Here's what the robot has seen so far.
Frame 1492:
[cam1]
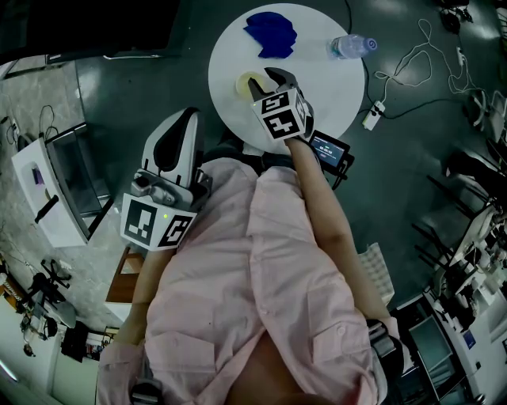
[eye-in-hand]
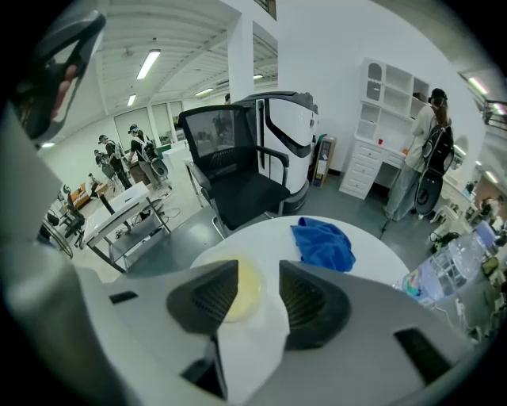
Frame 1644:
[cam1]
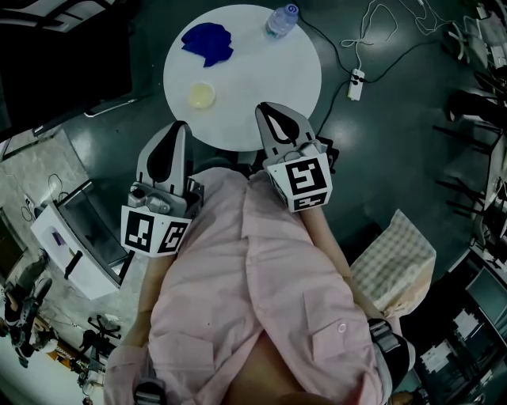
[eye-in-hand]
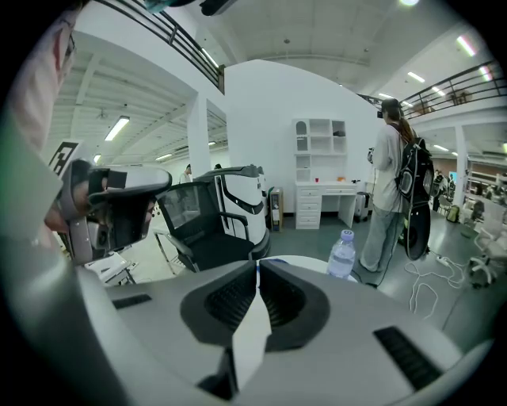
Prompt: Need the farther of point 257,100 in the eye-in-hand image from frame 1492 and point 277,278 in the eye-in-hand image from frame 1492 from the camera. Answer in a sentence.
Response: I'd go with point 257,100 in the eye-in-hand image from frame 1492.

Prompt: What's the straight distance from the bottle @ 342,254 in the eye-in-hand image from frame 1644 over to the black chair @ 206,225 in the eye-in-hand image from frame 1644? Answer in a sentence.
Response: I get 1045mm.

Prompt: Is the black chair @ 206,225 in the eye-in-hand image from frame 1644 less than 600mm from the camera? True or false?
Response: False

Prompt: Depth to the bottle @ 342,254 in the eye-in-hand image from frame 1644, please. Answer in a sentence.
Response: Its depth is about 247mm.

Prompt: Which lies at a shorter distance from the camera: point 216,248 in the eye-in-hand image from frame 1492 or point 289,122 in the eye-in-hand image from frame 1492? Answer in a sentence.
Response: Pretty sure it's point 216,248 in the eye-in-hand image from frame 1492.

